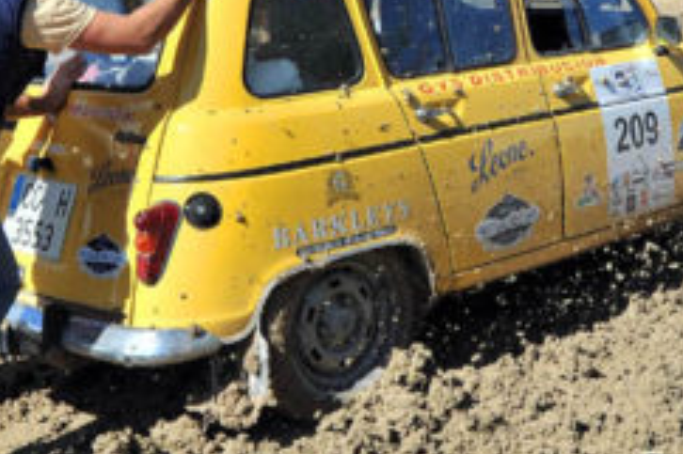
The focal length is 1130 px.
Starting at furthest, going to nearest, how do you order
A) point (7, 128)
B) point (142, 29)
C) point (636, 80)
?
point (636, 80), point (7, 128), point (142, 29)

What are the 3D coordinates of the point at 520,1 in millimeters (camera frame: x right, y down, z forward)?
(813, -1025, 5045)

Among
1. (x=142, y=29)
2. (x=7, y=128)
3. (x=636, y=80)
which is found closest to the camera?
(x=142, y=29)

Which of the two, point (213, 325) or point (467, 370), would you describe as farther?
point (467, 370)

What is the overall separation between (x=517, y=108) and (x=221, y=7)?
146cm

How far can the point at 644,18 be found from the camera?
18.6 ft

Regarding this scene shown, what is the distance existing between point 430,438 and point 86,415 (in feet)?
4.80

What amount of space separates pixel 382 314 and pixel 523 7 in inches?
61.9

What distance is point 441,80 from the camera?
4.64 meters

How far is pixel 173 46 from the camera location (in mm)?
4028

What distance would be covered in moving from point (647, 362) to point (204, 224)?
2.13 m

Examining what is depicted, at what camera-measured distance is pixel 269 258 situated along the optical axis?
4.04m

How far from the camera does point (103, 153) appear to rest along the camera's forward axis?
4094 millimetres

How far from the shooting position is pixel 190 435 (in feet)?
14.5

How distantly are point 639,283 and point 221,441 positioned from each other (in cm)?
262

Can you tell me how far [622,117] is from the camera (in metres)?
5.30

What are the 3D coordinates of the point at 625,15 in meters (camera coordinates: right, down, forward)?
(1.42, -1.06, 5.58)

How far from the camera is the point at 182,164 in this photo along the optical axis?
3.91 meters

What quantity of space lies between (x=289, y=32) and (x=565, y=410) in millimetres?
1822

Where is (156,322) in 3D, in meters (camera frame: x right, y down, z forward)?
(-0.65, 0.33, 3.97)

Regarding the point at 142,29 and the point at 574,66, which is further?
the point at 574,66

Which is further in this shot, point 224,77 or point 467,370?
point 467,370

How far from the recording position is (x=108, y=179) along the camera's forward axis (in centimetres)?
407
